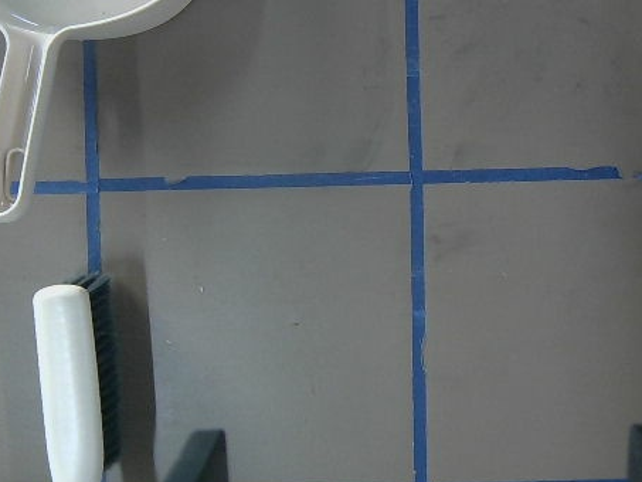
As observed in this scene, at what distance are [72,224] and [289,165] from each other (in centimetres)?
17.0

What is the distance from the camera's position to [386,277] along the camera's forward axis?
19.54 inches

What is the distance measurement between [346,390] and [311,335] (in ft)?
0.164

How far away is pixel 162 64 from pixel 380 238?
210 mm

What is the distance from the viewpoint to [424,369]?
50.0 cm

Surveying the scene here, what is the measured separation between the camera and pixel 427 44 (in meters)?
0.478

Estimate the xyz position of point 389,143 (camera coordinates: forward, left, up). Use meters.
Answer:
(0.487, -0.051, 0.073)

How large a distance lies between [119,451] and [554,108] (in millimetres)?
418

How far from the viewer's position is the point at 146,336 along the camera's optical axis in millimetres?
517

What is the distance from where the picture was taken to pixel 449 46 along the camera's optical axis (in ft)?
1.563

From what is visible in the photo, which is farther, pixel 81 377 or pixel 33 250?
pixel 33 250

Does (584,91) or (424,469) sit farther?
(424,469)

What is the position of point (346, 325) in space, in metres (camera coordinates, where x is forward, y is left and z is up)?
(0.502, -0.020, -0.064)

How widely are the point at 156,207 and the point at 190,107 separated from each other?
8.0 centimetres

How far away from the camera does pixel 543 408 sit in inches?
19.46

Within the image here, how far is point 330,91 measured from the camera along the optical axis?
488 mm

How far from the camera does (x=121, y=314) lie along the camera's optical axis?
0.517m

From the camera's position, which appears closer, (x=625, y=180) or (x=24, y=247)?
(x=625, y=180)

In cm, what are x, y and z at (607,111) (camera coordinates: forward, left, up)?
(47.0, -21.4, 9.7)

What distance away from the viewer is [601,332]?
485 millimetres

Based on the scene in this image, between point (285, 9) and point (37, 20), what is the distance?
0.609 feet
